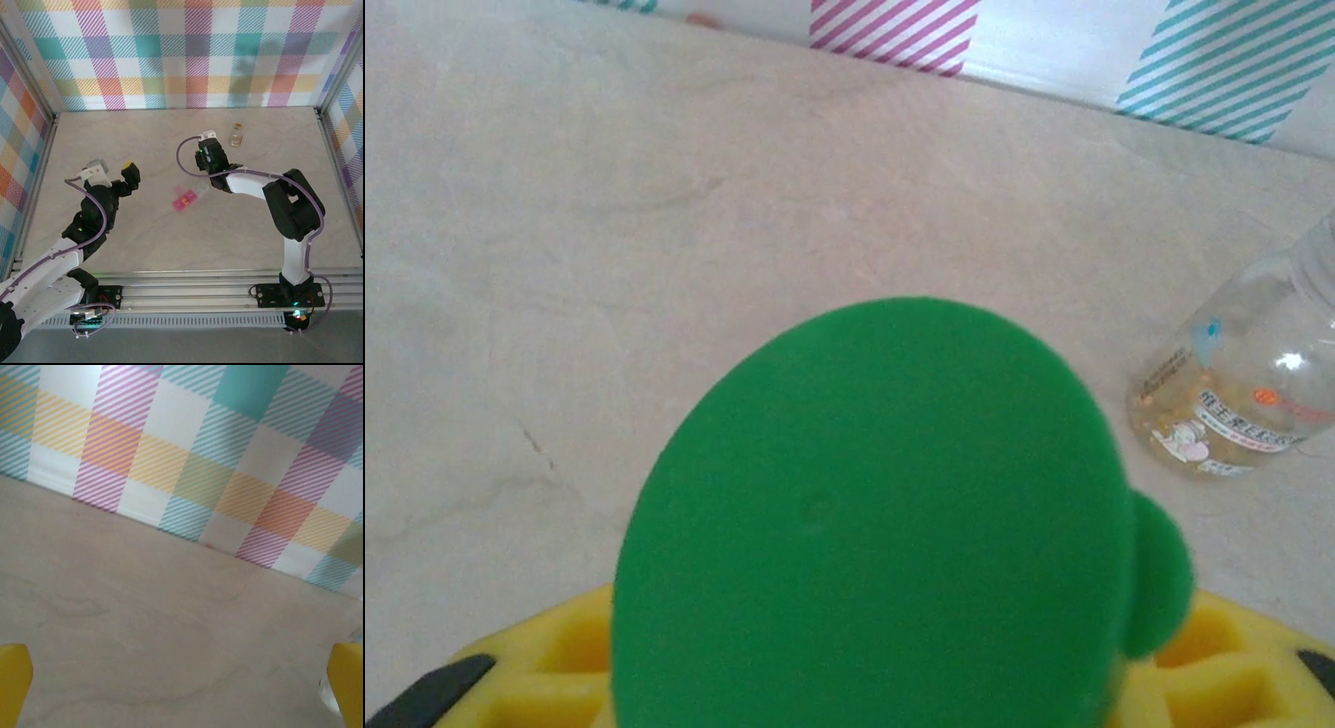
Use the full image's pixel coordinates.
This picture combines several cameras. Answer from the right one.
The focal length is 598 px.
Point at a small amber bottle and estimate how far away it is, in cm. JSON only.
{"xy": [1236, 387], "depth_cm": 17.6}
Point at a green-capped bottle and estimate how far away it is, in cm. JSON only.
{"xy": [881, 516], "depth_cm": 5.0}
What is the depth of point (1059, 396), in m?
0.052
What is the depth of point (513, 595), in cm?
16.9
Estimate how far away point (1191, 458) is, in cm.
20.2
